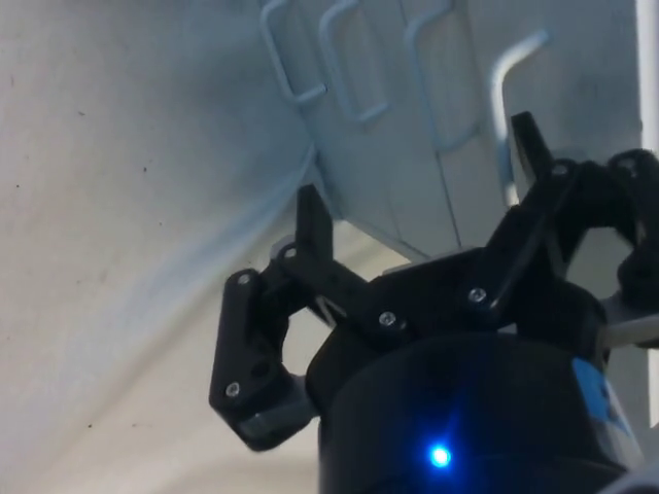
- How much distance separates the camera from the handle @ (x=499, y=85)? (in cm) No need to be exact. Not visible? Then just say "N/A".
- 22 cm
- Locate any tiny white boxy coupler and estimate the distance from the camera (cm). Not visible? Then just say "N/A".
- N/A
